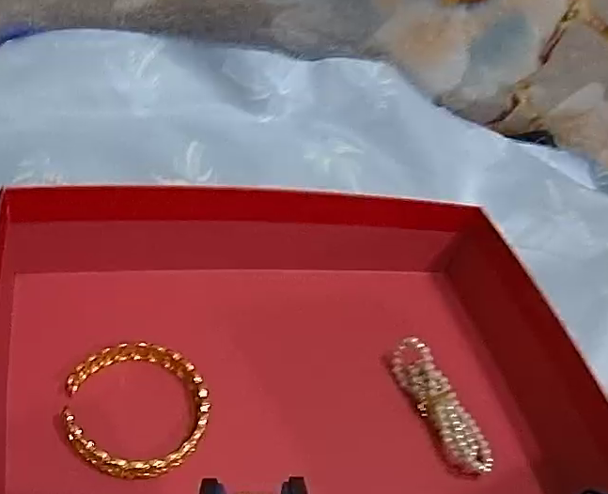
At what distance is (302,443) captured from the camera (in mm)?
218

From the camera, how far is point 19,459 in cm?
17.7

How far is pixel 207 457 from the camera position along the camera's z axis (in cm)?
20.1

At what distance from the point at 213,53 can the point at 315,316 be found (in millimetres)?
183

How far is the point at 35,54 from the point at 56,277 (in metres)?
0.162

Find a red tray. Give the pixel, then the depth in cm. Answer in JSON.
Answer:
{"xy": [214, 205], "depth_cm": 25.7}

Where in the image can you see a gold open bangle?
(136,423)

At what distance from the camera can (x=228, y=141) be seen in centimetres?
33.9

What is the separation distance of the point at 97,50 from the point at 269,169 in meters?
0.134

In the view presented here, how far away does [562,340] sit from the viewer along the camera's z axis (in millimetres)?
246

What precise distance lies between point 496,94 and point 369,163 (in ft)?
0.567

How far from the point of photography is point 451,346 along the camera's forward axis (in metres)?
0.286

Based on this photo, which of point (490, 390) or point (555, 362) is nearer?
point (555, 362)

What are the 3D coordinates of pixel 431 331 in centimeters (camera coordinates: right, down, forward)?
(6.6, 4.2, 29.0)

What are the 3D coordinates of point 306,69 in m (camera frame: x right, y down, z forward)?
(0.003, -0.120, 0.375)

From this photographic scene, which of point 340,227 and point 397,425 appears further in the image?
point 340,227

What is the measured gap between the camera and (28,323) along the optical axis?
0.736 feet

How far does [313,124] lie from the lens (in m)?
0.366

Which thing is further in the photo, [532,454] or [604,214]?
[604,214]
